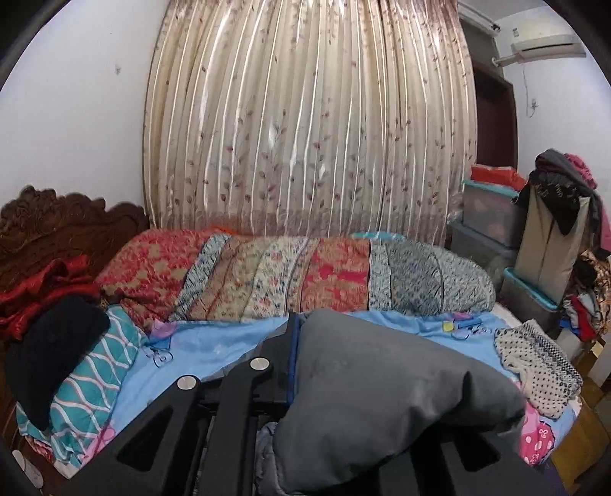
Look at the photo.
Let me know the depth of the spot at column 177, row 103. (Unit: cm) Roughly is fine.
Roughly 105 cm.
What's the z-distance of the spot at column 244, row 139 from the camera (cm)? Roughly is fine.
I'd estimate 120 cm.
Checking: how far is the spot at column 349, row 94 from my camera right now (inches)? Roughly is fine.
Approximately 44 in.
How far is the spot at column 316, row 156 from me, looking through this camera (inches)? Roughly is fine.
About 50 in.
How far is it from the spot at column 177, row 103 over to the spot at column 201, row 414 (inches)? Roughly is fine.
Roughly 63 in in a straight line.
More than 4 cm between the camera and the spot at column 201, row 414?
Yes.
